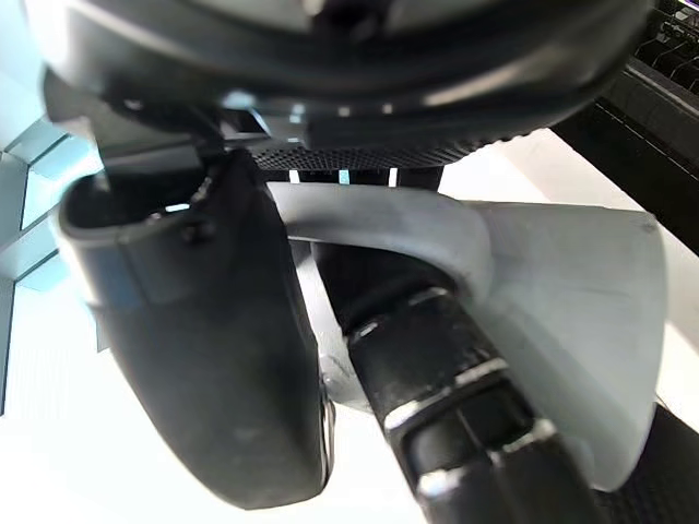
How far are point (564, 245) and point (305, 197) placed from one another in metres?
0.066

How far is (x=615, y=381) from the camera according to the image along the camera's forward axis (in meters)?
0.074

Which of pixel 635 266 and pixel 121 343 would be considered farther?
pixel 635 266

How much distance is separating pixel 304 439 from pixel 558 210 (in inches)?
3.36

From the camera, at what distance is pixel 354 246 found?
69mm

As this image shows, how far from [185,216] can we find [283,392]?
3.7 cm

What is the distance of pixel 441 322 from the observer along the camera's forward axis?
0.200 feet

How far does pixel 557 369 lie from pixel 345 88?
74 millimetres

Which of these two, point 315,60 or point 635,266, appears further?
point 635,266

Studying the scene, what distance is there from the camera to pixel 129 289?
4.8 cm

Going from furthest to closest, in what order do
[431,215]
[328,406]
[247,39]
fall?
[328,406]
[431,215]
[247,39]

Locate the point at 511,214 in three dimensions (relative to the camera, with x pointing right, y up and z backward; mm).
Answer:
(40, 13, -84)

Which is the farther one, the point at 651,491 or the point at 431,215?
the point at 651,491

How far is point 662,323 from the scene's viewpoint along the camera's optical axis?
0.251 ft

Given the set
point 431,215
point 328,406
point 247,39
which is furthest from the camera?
point 328,406

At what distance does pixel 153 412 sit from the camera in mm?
58

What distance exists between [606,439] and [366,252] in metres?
0.068

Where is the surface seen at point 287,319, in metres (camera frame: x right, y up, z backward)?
(-0.013, -0.010, -0.060)

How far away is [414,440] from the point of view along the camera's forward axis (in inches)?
2.10

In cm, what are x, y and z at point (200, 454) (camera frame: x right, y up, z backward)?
(-3.0, -3.7, -6.4)

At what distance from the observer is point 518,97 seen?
5.2cm

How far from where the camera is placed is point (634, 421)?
72 millimetres

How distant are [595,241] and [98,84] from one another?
10.7cm
